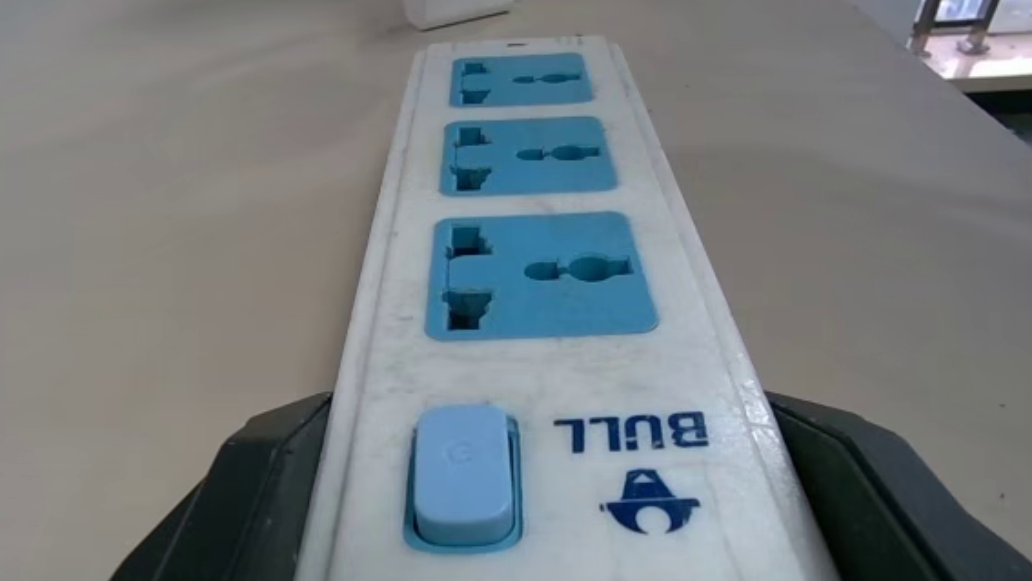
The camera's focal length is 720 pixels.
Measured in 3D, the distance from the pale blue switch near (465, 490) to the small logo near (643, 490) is two centimetres.
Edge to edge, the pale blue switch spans one centimetre.
